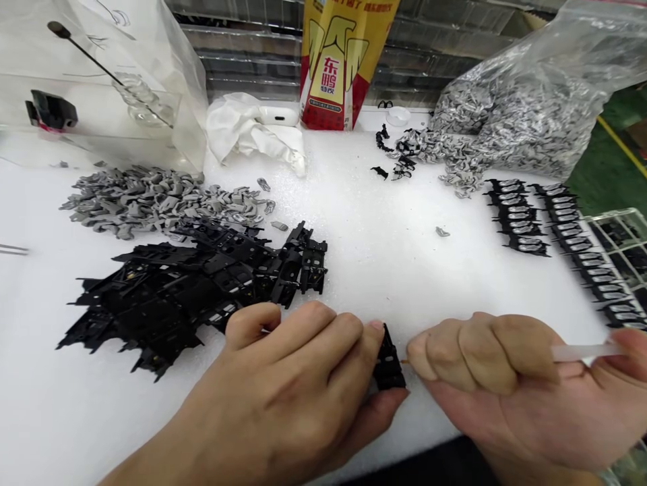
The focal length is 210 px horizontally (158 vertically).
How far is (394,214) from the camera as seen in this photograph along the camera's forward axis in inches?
8.48

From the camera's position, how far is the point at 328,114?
229mm

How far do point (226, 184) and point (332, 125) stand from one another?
0.480 feet

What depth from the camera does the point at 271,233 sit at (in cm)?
19.1

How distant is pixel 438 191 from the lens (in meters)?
0.232

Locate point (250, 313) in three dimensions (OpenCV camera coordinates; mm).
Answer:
(-40, 52, 122)

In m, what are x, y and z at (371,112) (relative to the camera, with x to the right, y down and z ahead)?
(0.067, -0.234, 0.288)

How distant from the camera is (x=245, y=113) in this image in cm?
19.0

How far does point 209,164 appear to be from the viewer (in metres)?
0.209

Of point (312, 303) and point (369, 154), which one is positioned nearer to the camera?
point (312, 303)

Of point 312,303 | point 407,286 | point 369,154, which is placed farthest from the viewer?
point 369,154

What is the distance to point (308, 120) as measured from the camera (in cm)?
24.3

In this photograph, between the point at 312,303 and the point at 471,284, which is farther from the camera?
the point at 471,284

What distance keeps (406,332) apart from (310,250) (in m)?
0.124

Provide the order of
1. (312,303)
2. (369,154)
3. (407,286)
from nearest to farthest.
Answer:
1. (312,303)
2. (407,286)
3. (369,154)

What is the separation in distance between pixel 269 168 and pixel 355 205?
97 millimetres

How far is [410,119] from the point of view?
0.961ft

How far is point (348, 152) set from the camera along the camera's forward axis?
0.769 ft

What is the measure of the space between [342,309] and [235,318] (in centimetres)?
9.0

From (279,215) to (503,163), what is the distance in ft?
0.888

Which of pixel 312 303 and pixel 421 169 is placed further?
pixel 421 169

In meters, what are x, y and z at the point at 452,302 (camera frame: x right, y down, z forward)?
(0.121, 0.074, 0.189)

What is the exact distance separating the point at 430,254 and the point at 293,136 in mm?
209
